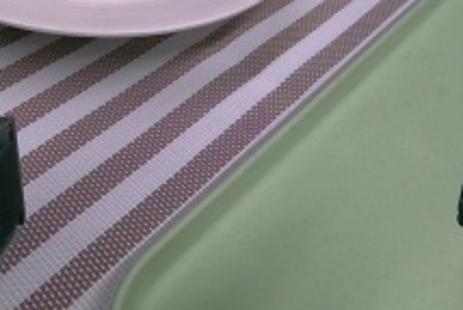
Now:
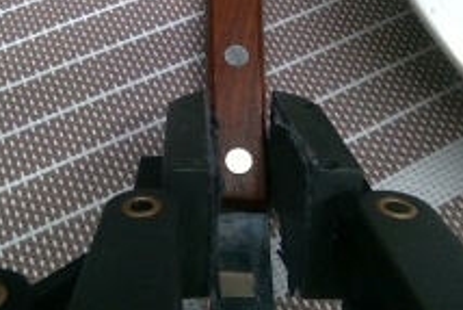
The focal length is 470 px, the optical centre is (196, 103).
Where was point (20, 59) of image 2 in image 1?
out of view
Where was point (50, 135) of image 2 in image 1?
out of view
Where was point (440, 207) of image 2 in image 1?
out of view
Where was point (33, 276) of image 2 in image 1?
out of view
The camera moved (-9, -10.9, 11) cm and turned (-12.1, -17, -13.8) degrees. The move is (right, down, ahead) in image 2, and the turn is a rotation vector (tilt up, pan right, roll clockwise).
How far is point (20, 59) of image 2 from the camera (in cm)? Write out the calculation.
Match in image 1: out of view, so can't triangulate
Depth by eye ≈ 12.4 cm
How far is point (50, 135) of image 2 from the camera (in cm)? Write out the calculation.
Match in image 1: out of view, so can't triangulate
Depth by eye ≈ 11.4 cm
